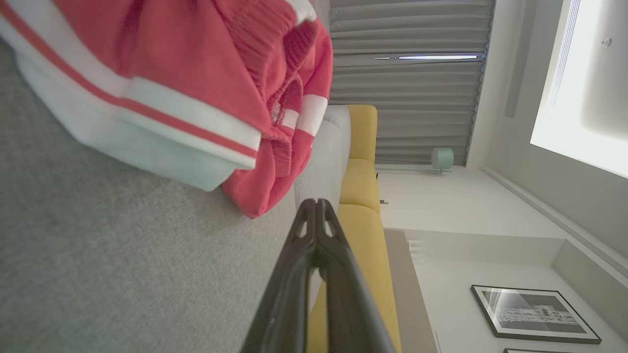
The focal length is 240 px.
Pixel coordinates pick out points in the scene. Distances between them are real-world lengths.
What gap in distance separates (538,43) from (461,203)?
1932mm

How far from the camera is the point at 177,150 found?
0.090 meters

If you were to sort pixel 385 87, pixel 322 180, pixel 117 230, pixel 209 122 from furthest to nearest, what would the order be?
pixel 385 87 → pixel 322 180 → pixel 117 230 → pixel 209 122

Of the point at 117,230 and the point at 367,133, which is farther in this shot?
the point at 367,133

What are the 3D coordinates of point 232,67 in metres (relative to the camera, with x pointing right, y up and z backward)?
(-0.028, 0.042, -0.083)

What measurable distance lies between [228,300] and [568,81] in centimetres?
331.1

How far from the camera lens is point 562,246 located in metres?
1.827

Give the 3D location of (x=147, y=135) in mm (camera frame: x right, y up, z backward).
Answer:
(-60, 19, -86)

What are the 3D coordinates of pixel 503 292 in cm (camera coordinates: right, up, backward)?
(135.7, -75.7, -166.8)

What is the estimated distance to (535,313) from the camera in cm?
149.5

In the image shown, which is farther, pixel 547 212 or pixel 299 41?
pixel 547 212

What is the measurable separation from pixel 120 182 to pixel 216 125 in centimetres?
6.2

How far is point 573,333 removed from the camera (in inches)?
53.05

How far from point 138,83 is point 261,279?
234 millimetres

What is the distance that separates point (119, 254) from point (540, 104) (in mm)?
3425

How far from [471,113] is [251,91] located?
13.129 feet

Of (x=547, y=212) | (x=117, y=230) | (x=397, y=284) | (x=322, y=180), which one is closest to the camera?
(x=117, y=230)

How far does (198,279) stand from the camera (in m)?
0.164

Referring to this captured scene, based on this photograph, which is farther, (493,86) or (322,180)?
(493,86)

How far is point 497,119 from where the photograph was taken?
3.142m

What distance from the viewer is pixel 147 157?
0.094 meters

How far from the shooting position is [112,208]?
106 mm

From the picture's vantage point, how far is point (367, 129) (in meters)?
2.751
